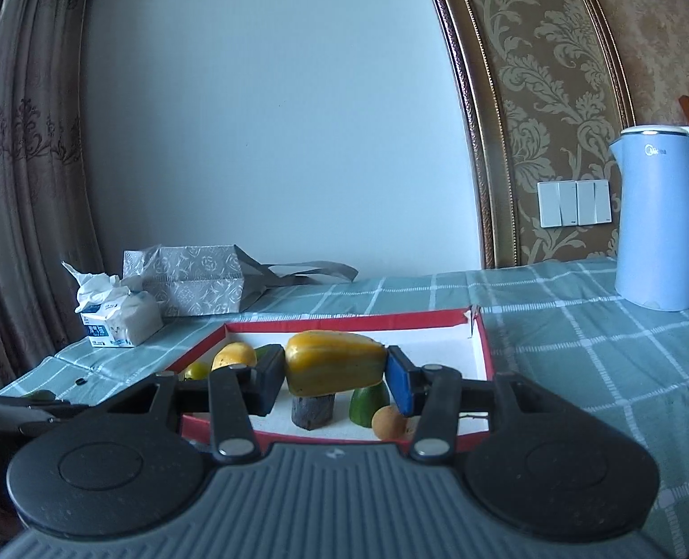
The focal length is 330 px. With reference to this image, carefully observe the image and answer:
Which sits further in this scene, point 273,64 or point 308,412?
point 273,64

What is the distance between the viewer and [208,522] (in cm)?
3.7

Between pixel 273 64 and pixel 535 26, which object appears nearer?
pixel 535 26

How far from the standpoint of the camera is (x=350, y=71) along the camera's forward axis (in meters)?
0.65

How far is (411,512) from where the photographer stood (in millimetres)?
41

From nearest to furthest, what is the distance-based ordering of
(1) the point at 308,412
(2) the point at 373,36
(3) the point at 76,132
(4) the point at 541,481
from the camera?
1. (4) the point at 541,481
2. (1) the point at 308,412
3. (2) the point at 373,36
4. (3) the point at 76,132

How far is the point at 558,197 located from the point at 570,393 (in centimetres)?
47.1

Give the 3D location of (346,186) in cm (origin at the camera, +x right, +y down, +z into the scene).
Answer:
(0.5, -21.1, 74.1)

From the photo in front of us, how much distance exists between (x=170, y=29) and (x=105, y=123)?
1.365 ft

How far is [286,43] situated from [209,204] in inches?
18.89

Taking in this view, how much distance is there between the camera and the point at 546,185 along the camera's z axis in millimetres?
545

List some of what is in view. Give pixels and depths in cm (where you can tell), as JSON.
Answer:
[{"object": "blue kettle", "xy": [655, 219]}, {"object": "tray", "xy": [484, 344], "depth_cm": 27.4}]

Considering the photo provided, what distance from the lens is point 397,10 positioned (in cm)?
57.0

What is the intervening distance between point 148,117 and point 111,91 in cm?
27.2

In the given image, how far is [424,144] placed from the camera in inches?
26.19

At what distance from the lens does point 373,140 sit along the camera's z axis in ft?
2.27

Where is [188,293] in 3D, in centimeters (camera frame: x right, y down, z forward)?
(-27.9, 2.6, 55.3)

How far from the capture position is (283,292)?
2.065ft
